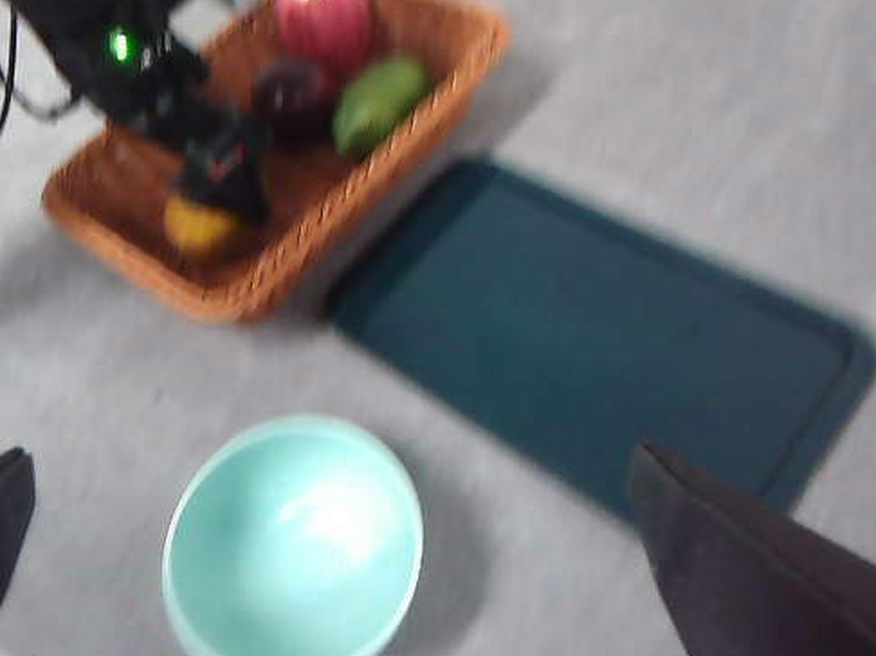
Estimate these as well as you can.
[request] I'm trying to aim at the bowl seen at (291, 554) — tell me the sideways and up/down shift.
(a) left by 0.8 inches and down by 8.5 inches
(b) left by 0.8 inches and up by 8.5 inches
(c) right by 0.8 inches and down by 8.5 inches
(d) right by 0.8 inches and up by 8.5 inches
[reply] a
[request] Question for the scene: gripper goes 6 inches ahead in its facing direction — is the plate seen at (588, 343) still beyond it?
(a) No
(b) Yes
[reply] b
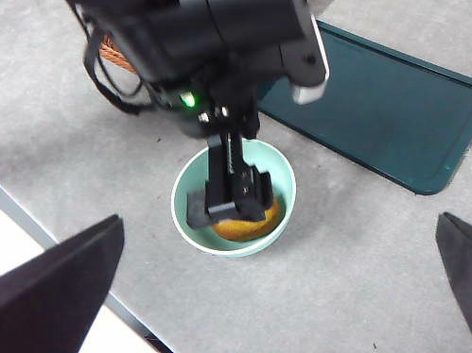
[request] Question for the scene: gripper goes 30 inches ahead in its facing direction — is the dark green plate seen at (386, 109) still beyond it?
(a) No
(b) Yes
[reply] a
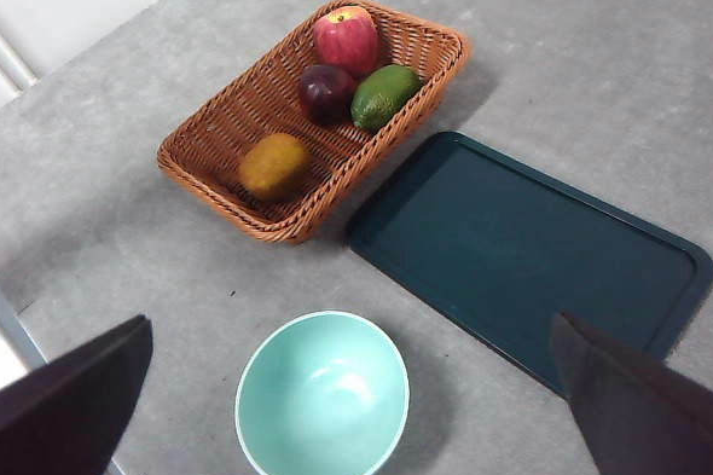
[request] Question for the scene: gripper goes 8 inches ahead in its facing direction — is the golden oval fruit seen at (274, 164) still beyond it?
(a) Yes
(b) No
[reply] a
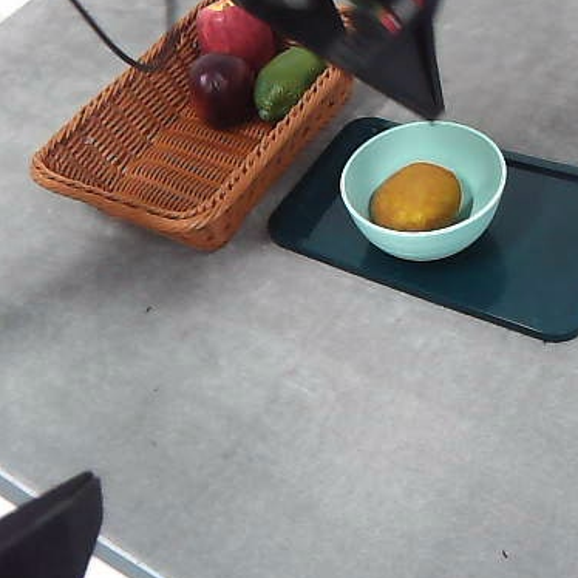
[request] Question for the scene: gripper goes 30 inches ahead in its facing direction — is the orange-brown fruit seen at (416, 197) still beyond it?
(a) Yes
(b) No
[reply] b
